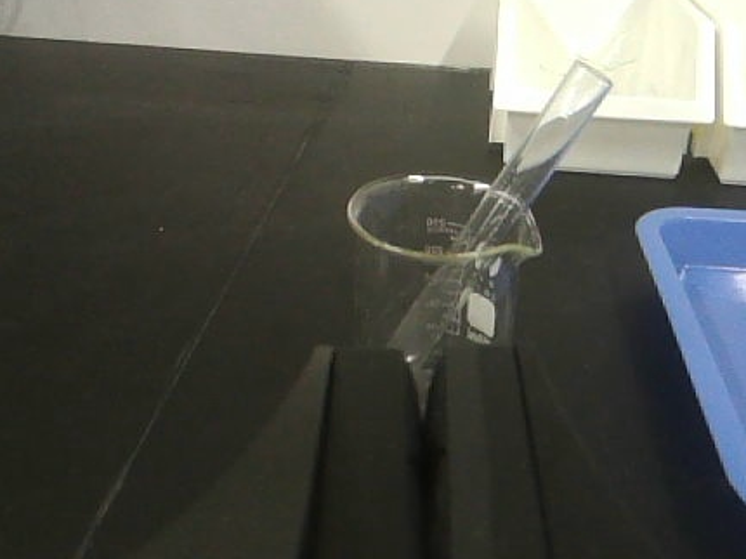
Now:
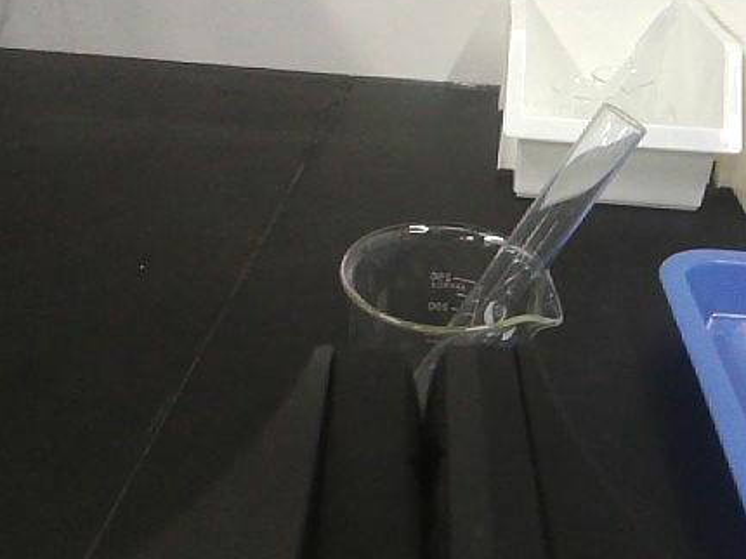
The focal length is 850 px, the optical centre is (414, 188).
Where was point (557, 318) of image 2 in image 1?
[538, 248]
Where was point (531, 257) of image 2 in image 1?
[514, 200]
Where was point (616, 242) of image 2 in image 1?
[599, 206]
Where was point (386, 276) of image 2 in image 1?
[388, 220]
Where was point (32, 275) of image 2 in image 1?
[61, 237]
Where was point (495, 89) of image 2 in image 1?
[487, 72]
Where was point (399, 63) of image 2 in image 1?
[396, 48]
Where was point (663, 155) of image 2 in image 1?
[642, 126]
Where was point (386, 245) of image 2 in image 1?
[387, 192]
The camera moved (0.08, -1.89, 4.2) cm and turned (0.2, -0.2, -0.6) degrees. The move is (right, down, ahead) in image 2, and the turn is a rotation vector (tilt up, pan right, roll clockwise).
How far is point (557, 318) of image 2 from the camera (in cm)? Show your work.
In image 1: (538, 248)
Lens distortion: small
Without the rotation = (538, 248) rotated by (-0.2, 0.2, 0.6) degrees = (540, 252)
Disparity in y = 252 - 318 = -66 px
Pixels from centre = 252 - 188 = 64 px
Depth = (focal length * move down - pixels from centre * move ahead) / disparity = (850 * (-1.89) - 64 * 4.2) / (-66) = (-1606.5 - 268.8) / (-66) = -1875.3 / (-66) = 28.4 cm
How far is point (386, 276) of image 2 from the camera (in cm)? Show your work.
In image 1: (388, 220)
Lens distortion: small
Without the rotation = (388, 220) rotated by (-0.2, 0.2, 0.6) degrees = (391, 223)
Disparity in y = 223 - 276 = -53 px
Pixels from centre = 223 - 188 = 35 px
Depth = (focal length * move down - pixels from centre * move ahead) / disparity = (850 * (-1.89) - 35 * 4.2) / (-53) = (-1606.5 - 147) / (-53) = -1753.5 / (-53) = 33.1 cm
